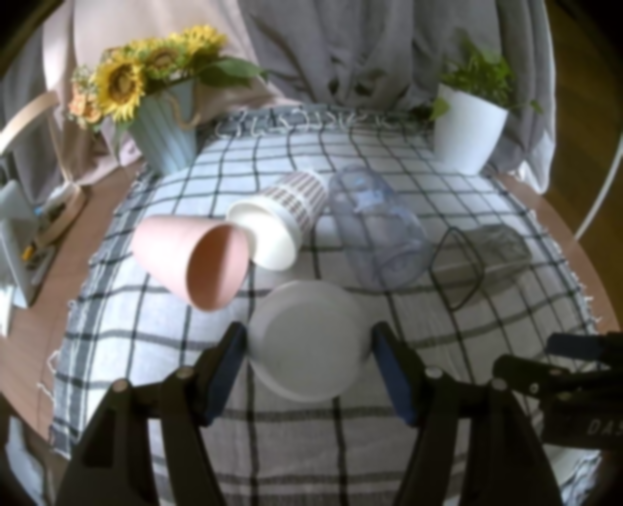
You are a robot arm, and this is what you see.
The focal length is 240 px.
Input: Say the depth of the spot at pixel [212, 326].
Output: Close to 0.183 metres.
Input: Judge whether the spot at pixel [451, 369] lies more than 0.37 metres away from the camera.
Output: No
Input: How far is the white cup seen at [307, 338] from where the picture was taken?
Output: 0.103 metres.
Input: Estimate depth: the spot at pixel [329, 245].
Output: The spot at pixel [329, 245] sits about 0.237 metres away.
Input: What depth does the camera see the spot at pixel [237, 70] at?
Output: About 0.294 metres.
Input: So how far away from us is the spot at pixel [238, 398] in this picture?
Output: I'd say 0.146 metres.
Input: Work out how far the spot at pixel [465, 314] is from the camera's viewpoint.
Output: It's 0.183 metres away.
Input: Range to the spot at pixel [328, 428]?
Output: I'd say 0.134 metres.
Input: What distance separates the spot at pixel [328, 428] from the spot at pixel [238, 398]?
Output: That's roughly 0.066 metres.
